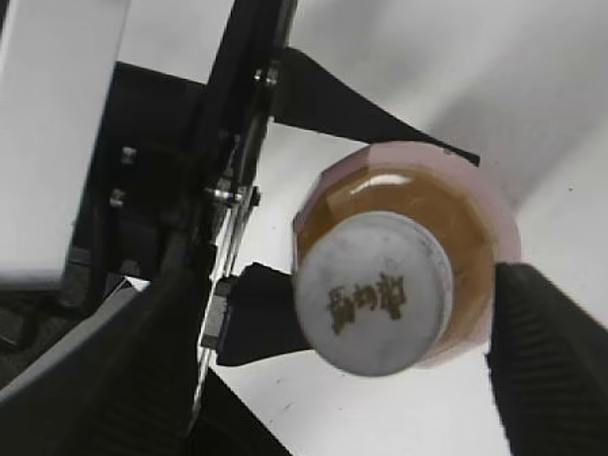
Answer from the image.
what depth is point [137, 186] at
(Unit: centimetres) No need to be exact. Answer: approximately 20 cm
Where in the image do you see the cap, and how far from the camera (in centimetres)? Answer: [373, 295], 13 cm
